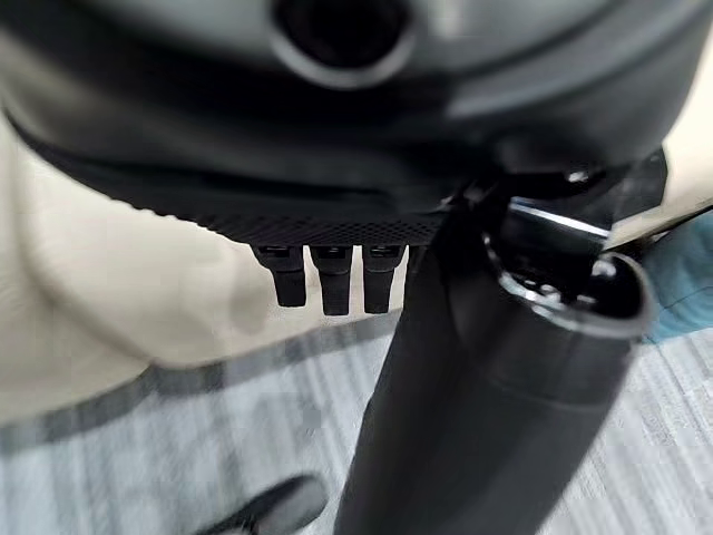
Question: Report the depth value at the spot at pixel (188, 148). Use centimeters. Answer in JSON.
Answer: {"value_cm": 6}

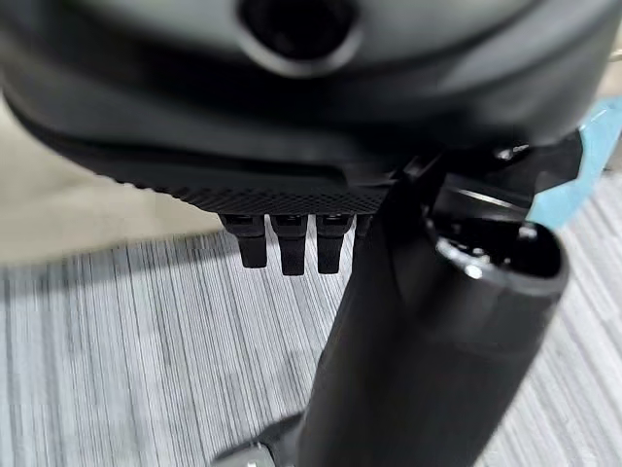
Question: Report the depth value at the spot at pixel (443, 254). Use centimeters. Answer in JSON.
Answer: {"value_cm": 6}

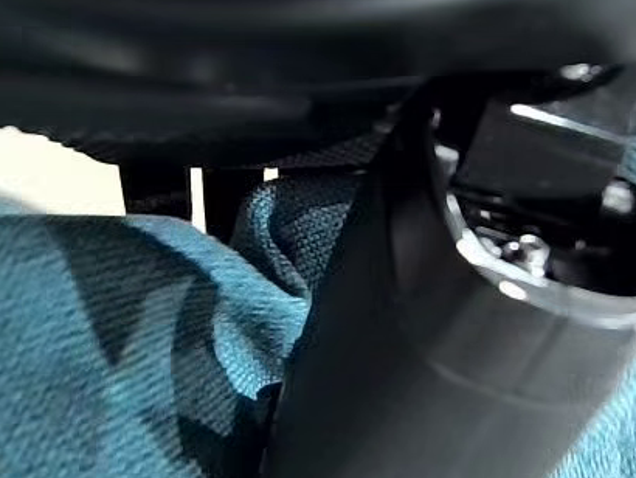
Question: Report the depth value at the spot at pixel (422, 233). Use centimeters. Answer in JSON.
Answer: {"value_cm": 7}

